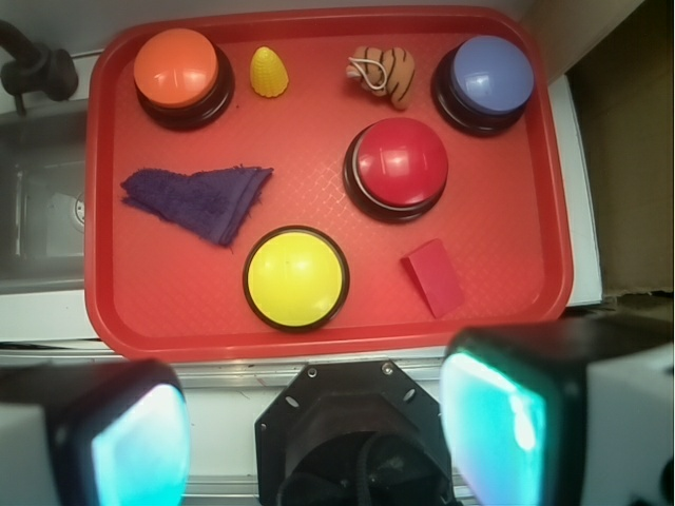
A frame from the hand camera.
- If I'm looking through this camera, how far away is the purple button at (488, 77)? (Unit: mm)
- about 300 mm
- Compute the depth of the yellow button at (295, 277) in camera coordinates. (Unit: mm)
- about 273 mm
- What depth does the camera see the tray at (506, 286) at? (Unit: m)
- about 0.318 m
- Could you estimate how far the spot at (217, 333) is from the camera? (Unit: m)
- about 0.308 m
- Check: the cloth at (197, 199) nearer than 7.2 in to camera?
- no
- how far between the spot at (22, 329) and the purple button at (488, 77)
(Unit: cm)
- about 49.3 cm
